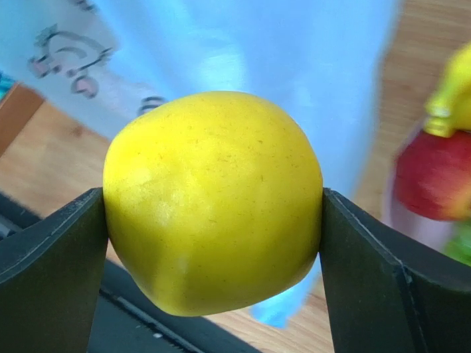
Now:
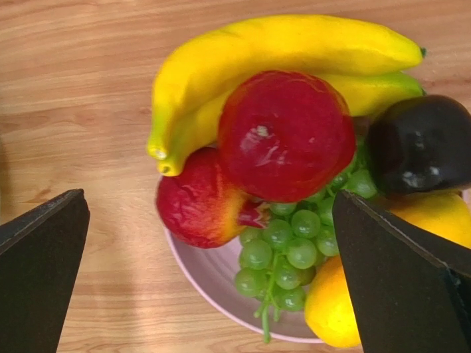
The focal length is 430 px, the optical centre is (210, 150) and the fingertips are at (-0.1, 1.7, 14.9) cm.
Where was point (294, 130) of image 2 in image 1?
out of view
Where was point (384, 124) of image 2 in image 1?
out of view
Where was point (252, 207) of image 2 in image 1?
out of view
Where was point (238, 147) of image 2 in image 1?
out of view
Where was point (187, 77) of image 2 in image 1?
out of view
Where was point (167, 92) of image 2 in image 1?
[468, 66]
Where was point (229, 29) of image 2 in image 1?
out of view
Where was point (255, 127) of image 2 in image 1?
out of view
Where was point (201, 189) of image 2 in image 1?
[458, 160]
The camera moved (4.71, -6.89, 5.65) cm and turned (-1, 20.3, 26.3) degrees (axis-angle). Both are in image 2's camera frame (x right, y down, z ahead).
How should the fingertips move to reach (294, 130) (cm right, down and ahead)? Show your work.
Same point in image 1: out of view, so can't triangulate
Estimated depth ≈ 20.9 cm
Right of the camera = (x - centre x) × depth / focal length = (294 - 210) × 20.9 / 430 = 4.1 cm
Down from the camera = (y - centre y) × depth / focal length = (130 - 150) × 20.9 / 430 = -1.0 cm
From the fingertips = (right, down, depth) - fingertips = (4.1, -1.0, 20.9) - (-0.1, 1.7, 14.9) = (4.2, -2.7, 6.0) cm
Between the fingers? no
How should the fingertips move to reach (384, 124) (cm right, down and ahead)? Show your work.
Same point in image 1: out of view, so can't triangulate
Estimated depth ≈ 24.0 cm
Right of the camera = (x - centre x) × depth / focal length = (384 - 210) × 24.0 / 430 = 9.7 cm
Down from the camera = (y - centre y) × depth / focal length = (124 - 150) × 24.0 / 430 = -1.5 cm
From the fingertips = (right, down, depth) - fingertips = (9.7, -1.5, 24.0) - (-0.1, 1.7, 14.9) = (9.8, -3.2, 9.1) cm
Between the fingers? no
